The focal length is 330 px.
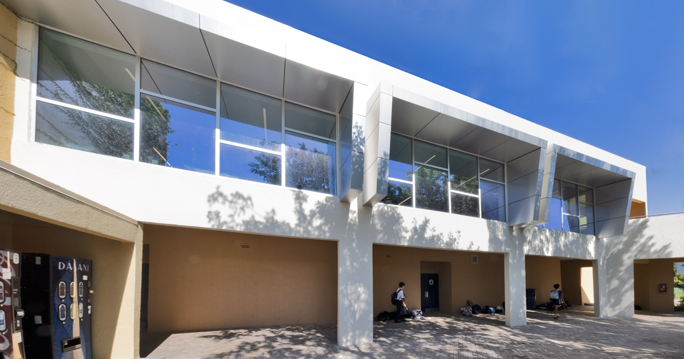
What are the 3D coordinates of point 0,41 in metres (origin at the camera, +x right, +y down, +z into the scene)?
(-5.65, -2.29, 5.43)

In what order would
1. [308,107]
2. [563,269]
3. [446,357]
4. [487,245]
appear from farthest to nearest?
1. [563,269]
2. [487,245]
3. [308,107]
4. [446,357]

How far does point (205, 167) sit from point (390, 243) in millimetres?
5047

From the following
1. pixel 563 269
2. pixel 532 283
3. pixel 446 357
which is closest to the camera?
pixel 446 357

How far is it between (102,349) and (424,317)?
33.5 feet

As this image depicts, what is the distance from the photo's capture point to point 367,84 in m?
8.70

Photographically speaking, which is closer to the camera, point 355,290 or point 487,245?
point 355,290

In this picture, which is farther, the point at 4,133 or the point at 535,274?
the point at 535,274

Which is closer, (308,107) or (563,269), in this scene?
(308,107)

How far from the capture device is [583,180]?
1373cm

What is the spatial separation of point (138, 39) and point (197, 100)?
1558 millimetres

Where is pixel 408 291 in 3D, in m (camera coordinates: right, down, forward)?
(2.57, 4.30, 12.59)

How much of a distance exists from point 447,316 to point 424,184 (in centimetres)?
602

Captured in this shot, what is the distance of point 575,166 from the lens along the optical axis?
39.7 ft

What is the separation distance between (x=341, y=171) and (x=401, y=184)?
205 centimetres

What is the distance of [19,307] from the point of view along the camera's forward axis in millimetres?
4094

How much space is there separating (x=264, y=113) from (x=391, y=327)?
750 cm

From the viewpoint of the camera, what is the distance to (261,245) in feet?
33.6

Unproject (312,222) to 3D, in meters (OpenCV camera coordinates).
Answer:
(-0.72, 1.04, 7.92)

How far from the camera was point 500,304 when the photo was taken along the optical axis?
14.7m

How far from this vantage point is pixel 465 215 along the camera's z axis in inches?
414

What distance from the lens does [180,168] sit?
22.5 ft

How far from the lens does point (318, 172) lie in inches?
335
